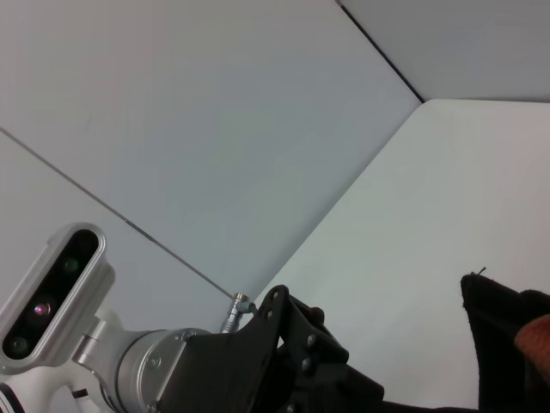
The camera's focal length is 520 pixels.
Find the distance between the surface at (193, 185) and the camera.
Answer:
70 centimetres
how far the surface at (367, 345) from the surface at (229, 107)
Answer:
36 centimetres
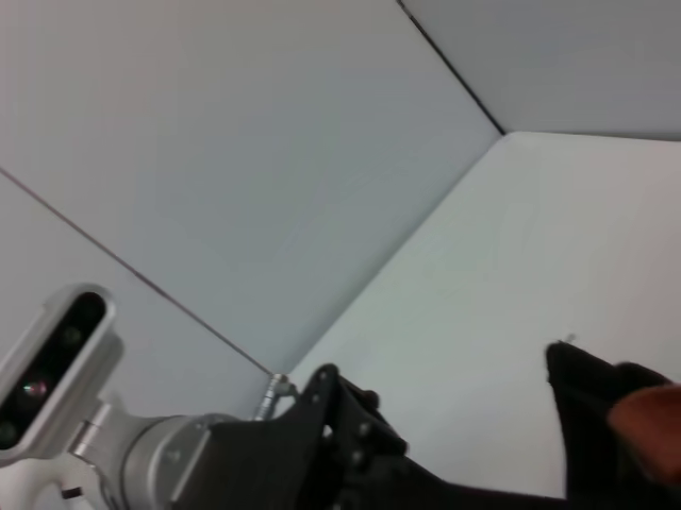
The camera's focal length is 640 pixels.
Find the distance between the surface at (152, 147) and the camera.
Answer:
66 centimetres
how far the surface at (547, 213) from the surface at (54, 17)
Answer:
49 centimetres
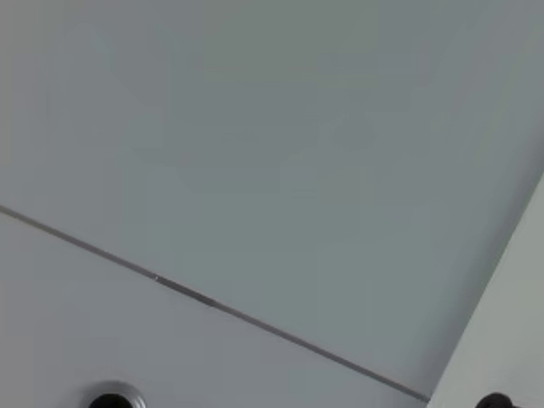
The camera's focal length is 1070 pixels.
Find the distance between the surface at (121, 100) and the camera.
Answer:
71 centimetres
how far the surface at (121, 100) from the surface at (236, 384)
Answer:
21 centimetres
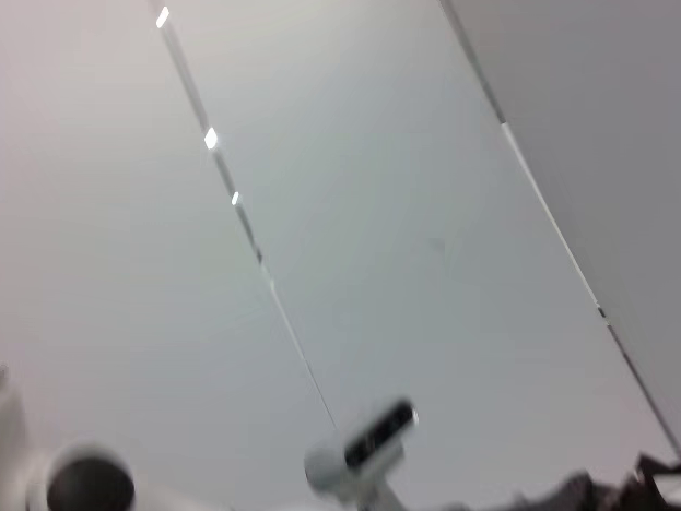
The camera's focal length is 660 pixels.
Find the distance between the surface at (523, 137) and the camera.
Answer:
96 centimetres
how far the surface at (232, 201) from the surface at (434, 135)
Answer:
31 centimetres
